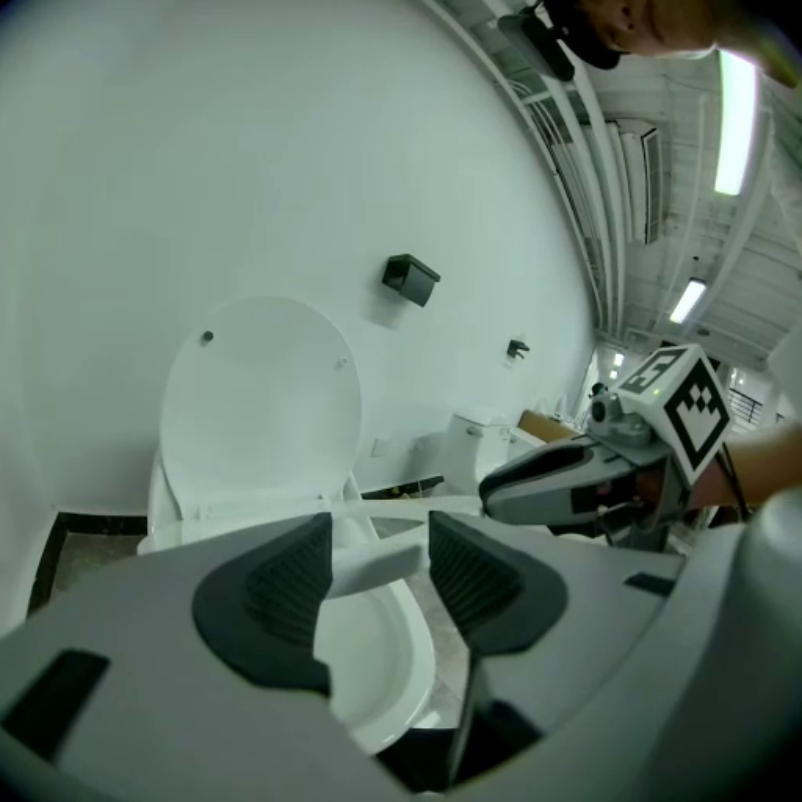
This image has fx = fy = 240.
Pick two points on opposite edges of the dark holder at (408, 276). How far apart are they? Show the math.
Physical size ≈ 17.8 cm
Opposite edges: (387, 264), (432, 291)
Size in pixels = √((432 − 387)² + (291 − 264)²) = 52 px
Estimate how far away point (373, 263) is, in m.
0.731
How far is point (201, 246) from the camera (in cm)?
44.1
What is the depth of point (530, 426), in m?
1.993
